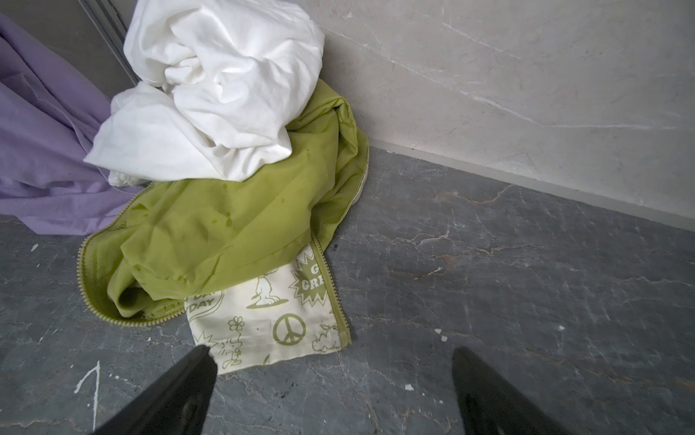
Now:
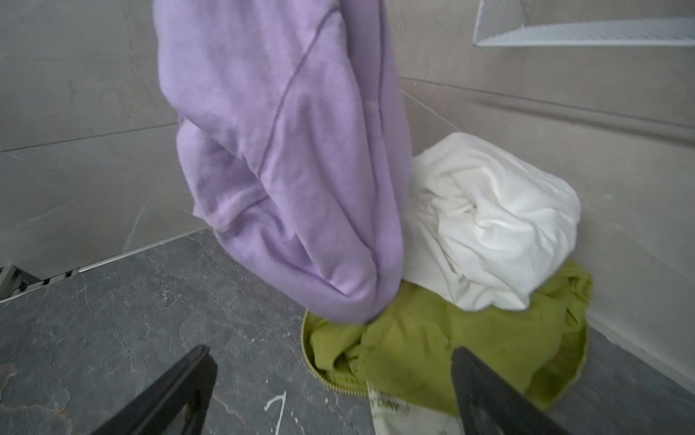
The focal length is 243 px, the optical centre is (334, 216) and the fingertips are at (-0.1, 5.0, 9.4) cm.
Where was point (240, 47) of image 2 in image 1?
out of view
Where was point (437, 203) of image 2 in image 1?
[171, 74]
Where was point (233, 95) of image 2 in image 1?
out of view
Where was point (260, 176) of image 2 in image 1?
out of view
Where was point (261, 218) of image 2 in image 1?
out of view
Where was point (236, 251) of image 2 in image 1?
out of view
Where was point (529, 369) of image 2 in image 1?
[305, 204]
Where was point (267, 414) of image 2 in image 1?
[80, 395]
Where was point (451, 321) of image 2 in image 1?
[230, 197]
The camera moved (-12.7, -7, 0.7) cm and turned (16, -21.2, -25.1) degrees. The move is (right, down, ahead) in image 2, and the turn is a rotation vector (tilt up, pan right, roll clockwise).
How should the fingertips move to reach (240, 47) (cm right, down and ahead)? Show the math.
In image 1: out of view, so can't triangulate
Depth by eye ≈ 10.9 cm
Right of the camera ≈ -4.2 cm
Down from the camera ≈ -7.1 cm
From the fingertips = (right, down, depth) − fingertips = (-4.2, -7.1, 10.9) − (-0.1, 5.0, 9.4) = (-4.1, -12.1, 1.5) cm
If I closed now, would that point be between the fingertips? no
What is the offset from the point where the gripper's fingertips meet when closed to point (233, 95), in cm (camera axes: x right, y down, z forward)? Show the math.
In image 1: out of view, so can't triangulate
Depth by eye ≈ 11.0 cm
Right of the camera ≈ -4.6 cm
Down from the camera ≈ -5.1 cm
From the fingertips = (right, down, depth) − fingertips = (-4.6, -5.1, 11.0) − (-0.1, 5.0, 9.4) = (-4.5, -10.1, 1.6) cm
If I closed now, would that point be between the fingertips? no
